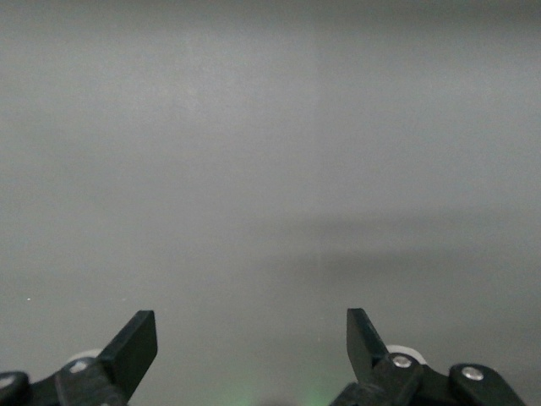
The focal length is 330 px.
distance from camera to point (x=90, y=62): 54.4 cm.
point (x=217, y=300) distance from viewpoint: 62.7 cm.
point (x=391, y=41) depth from viewpoint: 53.6 cm.
front-most of point (x=106, y=233), point (x=405, y=353): Point (x=405, y=353).
camera-to-point (x=90, y=143) distance: 57.1 cm.
distance camera to point (x=246, y=238): 60.3 cm.
